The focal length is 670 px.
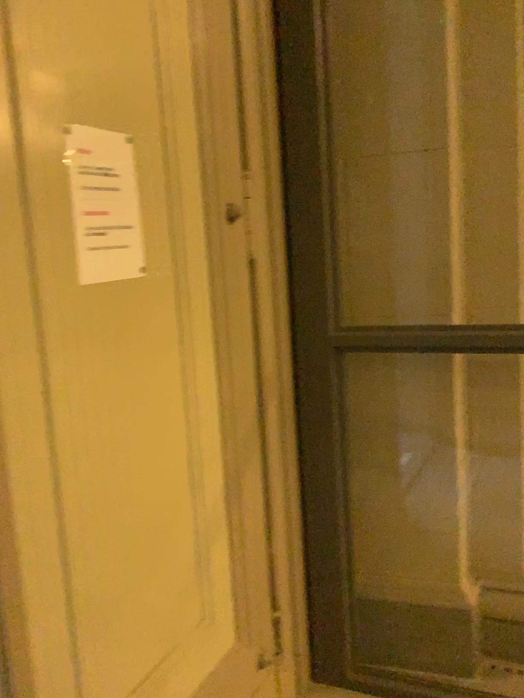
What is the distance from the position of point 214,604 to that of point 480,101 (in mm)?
1752

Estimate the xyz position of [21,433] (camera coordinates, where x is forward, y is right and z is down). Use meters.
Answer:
(1.13, -0.40, 0.14)

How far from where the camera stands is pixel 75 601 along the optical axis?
1.30m

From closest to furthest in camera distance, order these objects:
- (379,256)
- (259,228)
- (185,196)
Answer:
(185,196), (259,228), (379,256)

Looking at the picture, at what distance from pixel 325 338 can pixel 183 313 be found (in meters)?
0.62

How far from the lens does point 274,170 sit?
1987 mm

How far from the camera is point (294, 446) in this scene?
2.11 m

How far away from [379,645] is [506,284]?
1.29 metres

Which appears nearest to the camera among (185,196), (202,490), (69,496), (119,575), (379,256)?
(69,496)

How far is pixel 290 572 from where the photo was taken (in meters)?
2.18

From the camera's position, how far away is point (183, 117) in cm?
161

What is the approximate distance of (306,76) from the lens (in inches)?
75.9

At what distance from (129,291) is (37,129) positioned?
1.34 ft

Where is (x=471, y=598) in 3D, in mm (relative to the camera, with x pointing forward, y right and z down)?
(2289, 706, 840)

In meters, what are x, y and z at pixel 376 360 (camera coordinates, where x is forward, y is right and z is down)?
(2.19, 0.37, 0.04)

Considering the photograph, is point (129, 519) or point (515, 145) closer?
point (129, 519)

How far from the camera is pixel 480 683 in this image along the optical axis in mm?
2168

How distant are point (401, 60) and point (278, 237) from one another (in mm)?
662

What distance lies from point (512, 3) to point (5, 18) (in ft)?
5.68

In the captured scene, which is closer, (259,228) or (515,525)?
(259,228)

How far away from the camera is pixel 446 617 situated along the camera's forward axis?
2255 millimetres

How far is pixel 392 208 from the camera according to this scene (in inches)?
82.6
